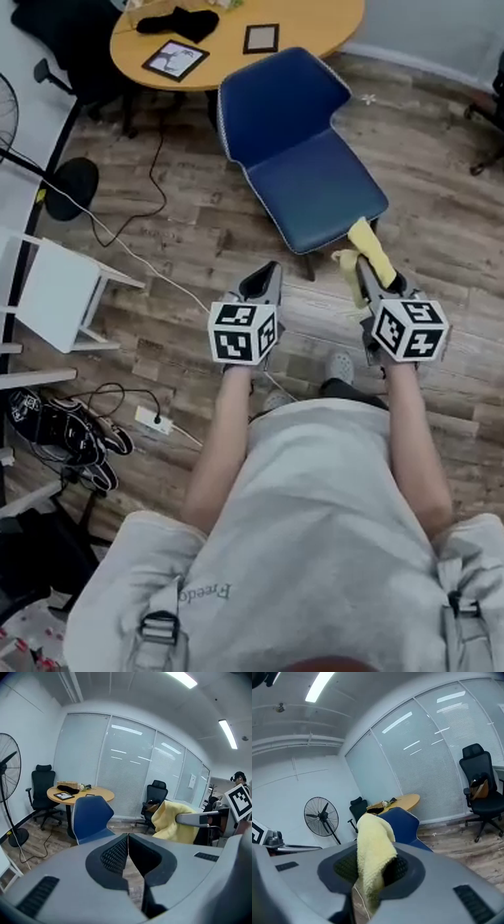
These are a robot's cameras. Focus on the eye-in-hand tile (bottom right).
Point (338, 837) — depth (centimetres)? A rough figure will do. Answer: It's roughly 160 centimetres from the lens.
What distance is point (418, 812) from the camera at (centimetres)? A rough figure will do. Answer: Depth: 149 centimetres.
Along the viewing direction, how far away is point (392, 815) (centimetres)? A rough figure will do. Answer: 73 centimetres.
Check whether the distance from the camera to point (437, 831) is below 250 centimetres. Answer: yes
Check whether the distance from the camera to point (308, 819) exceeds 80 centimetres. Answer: yes
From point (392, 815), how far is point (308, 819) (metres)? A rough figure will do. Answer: 1.55 metres or so.
